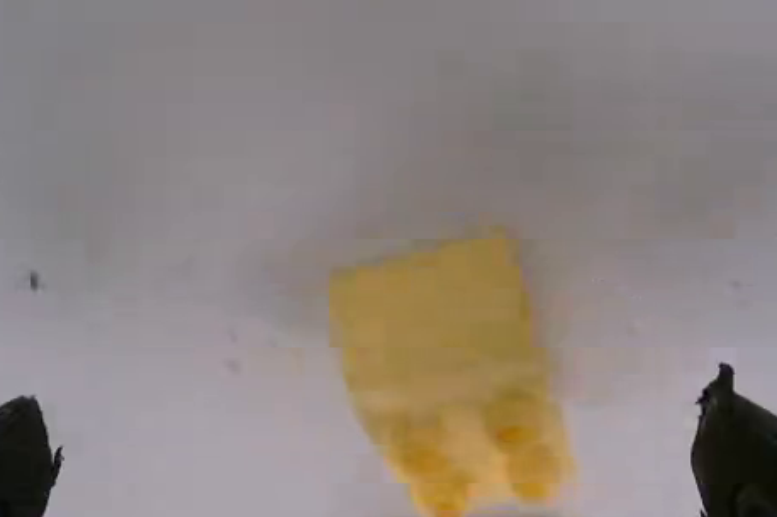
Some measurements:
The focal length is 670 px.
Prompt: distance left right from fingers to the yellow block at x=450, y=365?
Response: 0.5 inches to the right

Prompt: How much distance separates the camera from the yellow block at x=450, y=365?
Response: 4.2 inches

